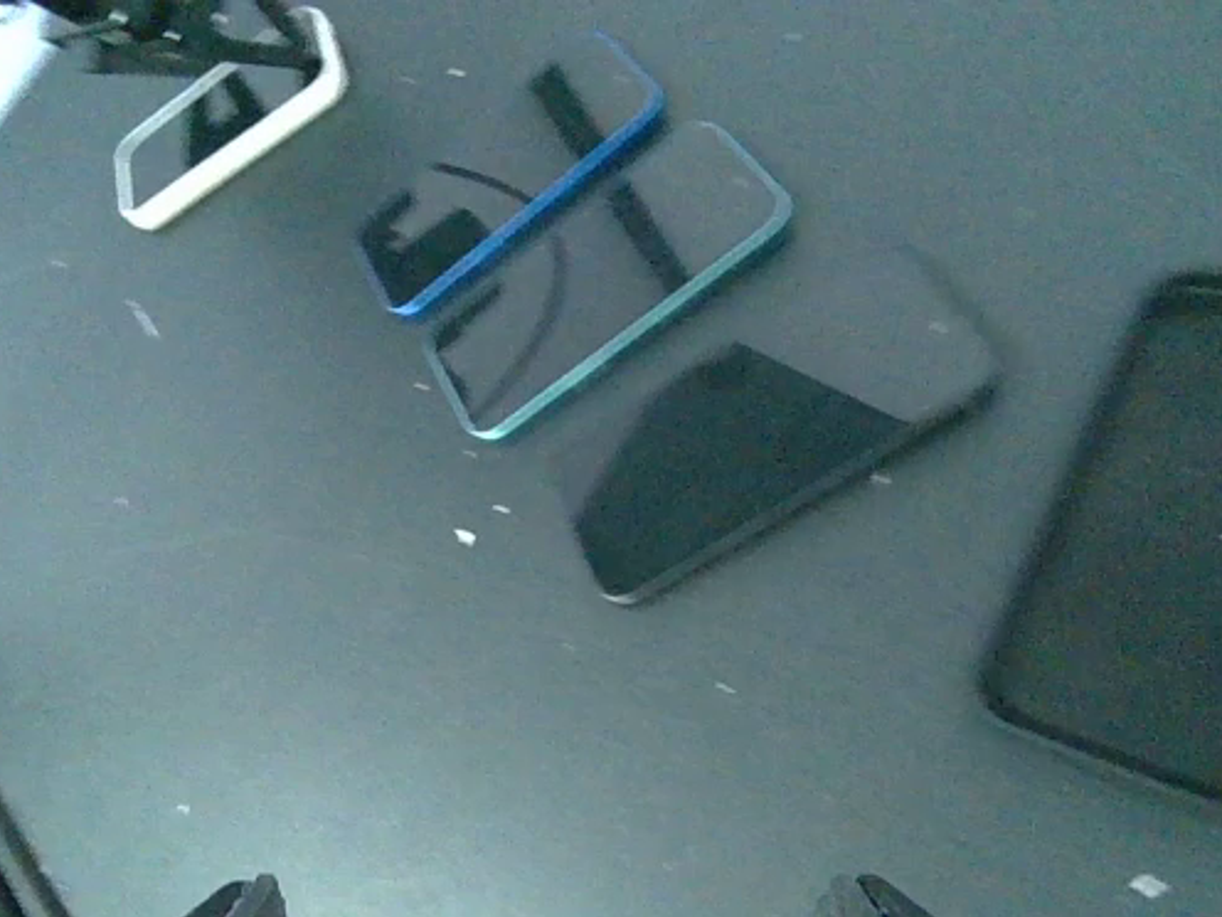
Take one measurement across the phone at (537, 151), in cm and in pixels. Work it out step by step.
Physical size ≈ 14.8 cm
Endpoints: (379, 289), (636, 67)
Size in pixels = √((636 - 379)² + (289 - 67)²) = 340 px
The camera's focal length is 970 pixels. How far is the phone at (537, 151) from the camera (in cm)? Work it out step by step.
Depth = focal length × physical size / size in pixels = 970 × 14.8 / 340 = 42.2 cm
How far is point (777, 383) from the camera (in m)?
0.331
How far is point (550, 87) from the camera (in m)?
0.438
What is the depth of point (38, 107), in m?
0.691
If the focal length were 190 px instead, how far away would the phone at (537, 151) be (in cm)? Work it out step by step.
Depth = focal length × physical size / size in pixels = 190 × 14.8 / 340 = 8.3 cm
